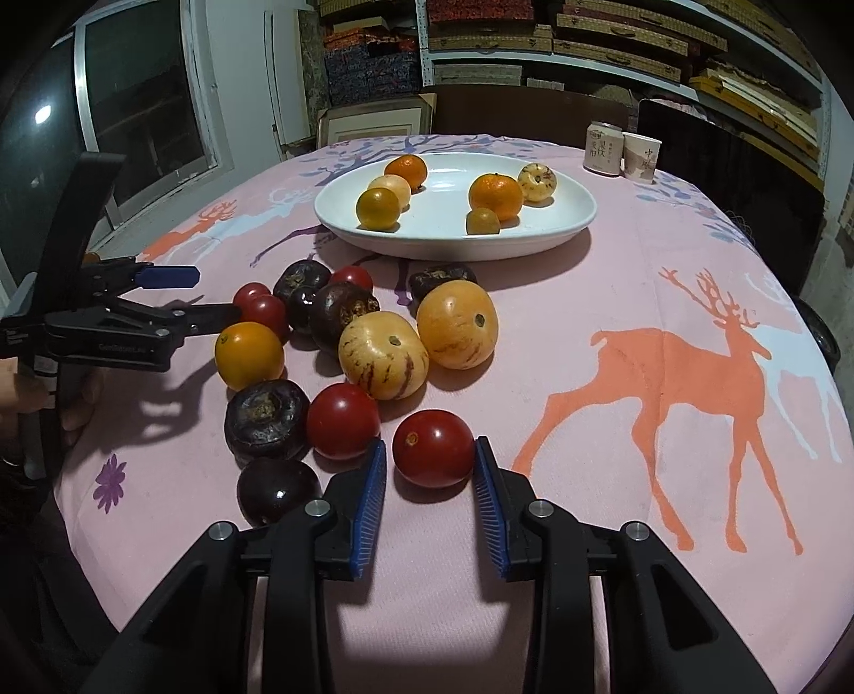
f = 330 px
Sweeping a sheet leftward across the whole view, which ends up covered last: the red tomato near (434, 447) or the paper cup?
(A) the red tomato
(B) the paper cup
A
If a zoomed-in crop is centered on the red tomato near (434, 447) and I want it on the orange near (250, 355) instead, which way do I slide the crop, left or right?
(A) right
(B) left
B
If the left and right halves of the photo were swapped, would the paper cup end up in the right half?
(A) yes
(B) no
B
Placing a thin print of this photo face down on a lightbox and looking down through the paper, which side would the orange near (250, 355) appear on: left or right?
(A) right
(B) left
A
